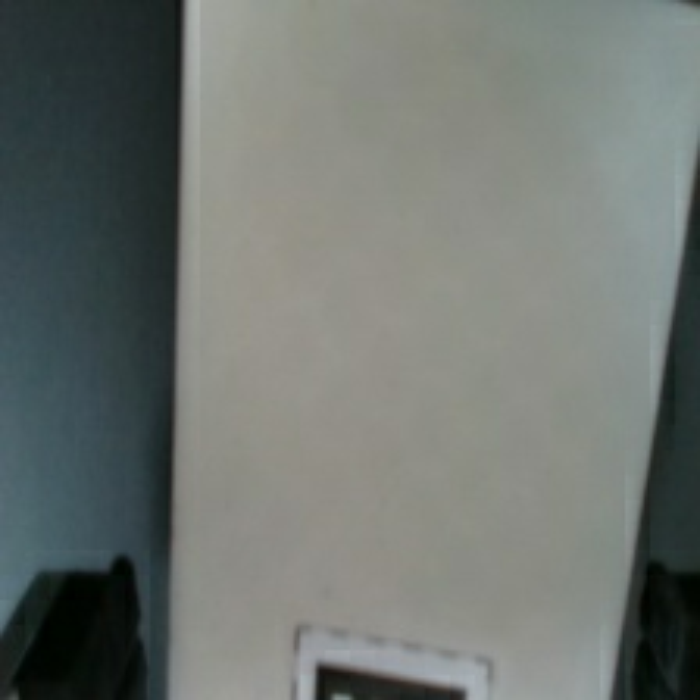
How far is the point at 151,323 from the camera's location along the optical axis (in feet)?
0.294

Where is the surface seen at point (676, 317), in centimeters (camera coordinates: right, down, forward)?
(6.0, -0.3, 9.3)

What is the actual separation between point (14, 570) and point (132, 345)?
1.40 inches

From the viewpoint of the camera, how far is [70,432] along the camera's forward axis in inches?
3.63

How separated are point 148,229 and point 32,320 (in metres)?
0.023

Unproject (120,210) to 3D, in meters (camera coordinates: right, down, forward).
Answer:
(-0.041, -0.013, 0.087)

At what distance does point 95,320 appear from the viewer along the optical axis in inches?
3.53

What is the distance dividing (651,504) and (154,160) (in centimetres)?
10.0

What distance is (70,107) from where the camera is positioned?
85 millimetres

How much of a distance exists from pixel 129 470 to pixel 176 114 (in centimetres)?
3.8

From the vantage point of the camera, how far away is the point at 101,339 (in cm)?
9.0

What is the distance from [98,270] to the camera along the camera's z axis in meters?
0.088

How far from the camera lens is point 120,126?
85 mm

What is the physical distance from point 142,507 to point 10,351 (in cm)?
2.8

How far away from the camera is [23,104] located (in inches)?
3.32

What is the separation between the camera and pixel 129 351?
3.56 inches

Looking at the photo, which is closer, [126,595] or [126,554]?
[126,595]

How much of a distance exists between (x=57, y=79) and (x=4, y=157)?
0.012 m

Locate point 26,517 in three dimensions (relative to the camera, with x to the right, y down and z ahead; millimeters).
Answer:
(-62, 18, 94)
